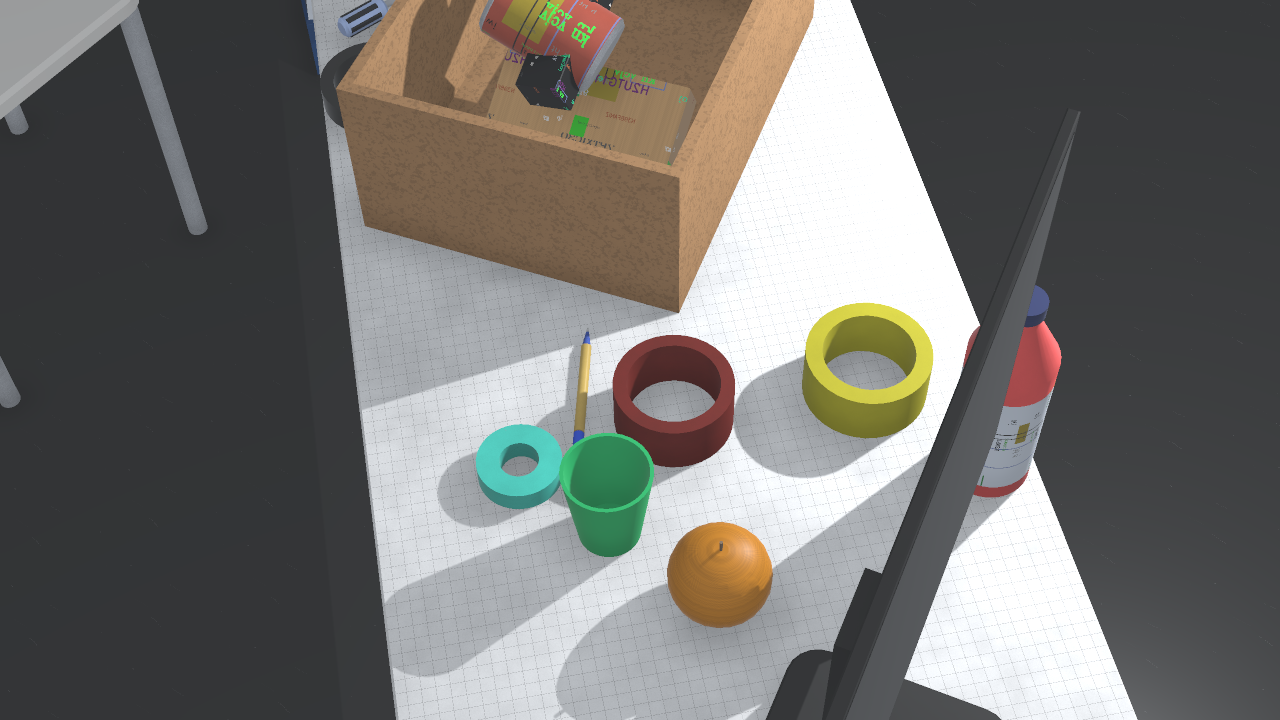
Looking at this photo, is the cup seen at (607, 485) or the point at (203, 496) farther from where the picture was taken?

The point at (203, 496)

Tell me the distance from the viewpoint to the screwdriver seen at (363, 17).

1.70 m

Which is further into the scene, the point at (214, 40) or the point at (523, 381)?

The point at (214, 40)

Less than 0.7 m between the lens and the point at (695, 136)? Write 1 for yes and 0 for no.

0

